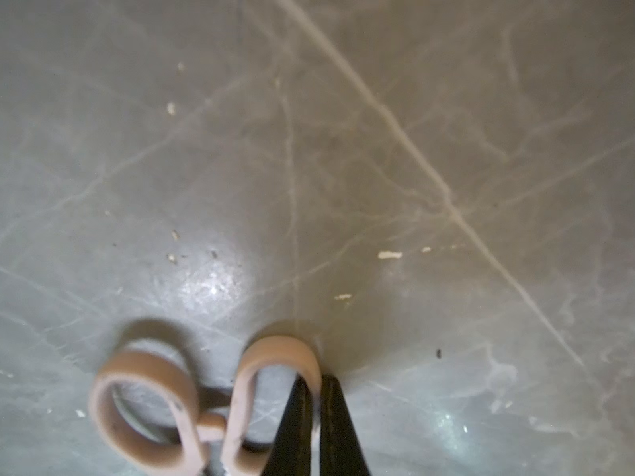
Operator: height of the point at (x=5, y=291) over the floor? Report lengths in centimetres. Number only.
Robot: 0.0
